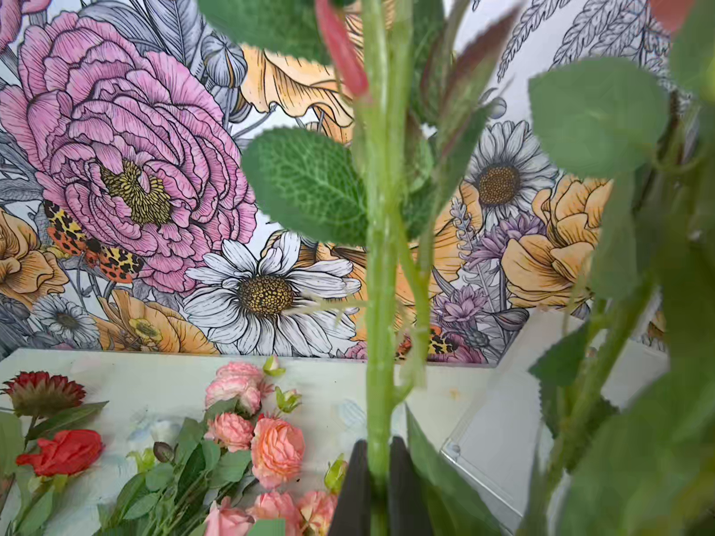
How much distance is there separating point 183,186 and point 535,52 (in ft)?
1.53

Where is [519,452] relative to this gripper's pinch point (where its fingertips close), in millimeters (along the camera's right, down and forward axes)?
(133, 94, 150)

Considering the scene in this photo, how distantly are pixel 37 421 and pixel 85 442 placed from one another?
11.7 cm

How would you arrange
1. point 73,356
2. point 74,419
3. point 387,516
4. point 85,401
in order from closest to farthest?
point 387,516, point 74,419, point 85,401, point 73,356

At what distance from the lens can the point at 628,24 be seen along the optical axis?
286 millimetres

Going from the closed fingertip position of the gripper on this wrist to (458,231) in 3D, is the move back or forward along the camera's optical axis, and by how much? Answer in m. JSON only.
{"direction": "forward", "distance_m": 0.326}

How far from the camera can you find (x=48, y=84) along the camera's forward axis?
40.6 centimetres

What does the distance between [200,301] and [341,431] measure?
0.33 meters

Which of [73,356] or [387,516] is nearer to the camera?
[387,516]

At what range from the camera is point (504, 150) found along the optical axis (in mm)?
358

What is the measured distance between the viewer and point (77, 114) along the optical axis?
42.0cm

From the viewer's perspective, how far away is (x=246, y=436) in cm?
39.5

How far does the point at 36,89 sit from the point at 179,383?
1.425ft

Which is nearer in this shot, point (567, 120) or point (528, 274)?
point (567, 120)

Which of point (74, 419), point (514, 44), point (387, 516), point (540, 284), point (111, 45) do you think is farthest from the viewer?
point (74, 419)

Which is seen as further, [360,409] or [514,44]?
[360,409]

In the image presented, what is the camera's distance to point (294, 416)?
476 mm

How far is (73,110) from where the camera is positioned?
0.42m

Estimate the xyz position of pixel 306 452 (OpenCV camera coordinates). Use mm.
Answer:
(-72, 248, 428)

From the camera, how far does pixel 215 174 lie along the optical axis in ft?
1.42

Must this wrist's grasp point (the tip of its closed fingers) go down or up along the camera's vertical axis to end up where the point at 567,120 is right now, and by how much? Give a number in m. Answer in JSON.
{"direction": "up", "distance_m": 0.097}

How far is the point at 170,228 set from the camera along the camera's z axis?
48.9cm

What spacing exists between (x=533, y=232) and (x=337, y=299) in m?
0.31

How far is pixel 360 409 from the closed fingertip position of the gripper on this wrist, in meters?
0.41

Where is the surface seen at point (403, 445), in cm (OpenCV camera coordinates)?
(1.4, 4.9, 8.7)

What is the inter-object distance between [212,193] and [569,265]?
1.724ft

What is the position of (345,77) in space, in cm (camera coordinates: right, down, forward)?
(-0.2, -4.0, 6.9)
